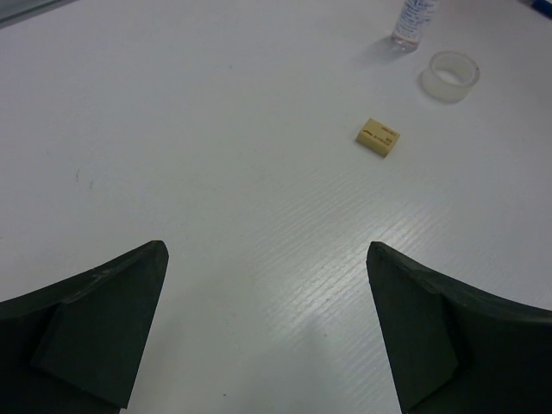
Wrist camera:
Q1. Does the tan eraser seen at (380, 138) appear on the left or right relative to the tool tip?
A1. right

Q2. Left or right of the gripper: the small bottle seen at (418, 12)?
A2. right

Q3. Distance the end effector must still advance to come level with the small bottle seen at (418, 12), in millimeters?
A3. 271 millimeters

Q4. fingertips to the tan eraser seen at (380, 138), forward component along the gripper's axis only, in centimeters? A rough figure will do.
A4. 16 centimeters

